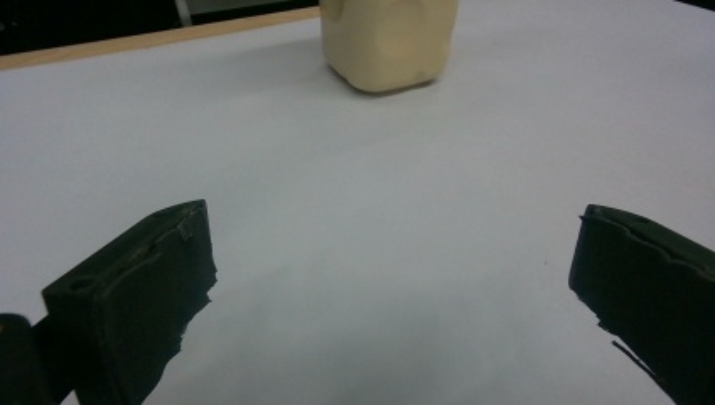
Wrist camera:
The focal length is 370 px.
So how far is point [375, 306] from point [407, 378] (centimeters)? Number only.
3
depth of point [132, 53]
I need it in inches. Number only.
13
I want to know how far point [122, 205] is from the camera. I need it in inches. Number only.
7
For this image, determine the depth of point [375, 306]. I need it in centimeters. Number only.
15
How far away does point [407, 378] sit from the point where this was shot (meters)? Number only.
0.13
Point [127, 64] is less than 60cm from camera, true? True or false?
True.
